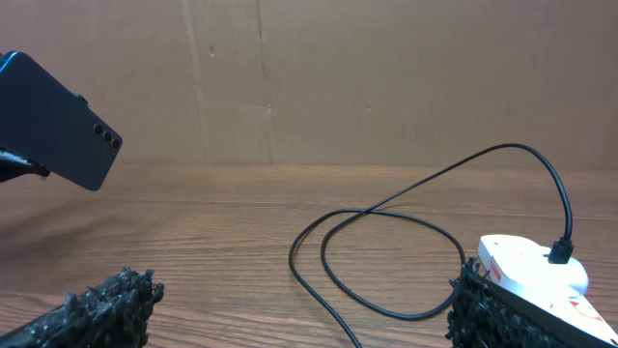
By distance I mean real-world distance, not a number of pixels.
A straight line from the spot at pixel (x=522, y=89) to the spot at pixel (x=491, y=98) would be 5.1 cm long.
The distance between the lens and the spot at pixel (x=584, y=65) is 50.5 cm.
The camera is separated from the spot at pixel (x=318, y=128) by 62.0 cm.
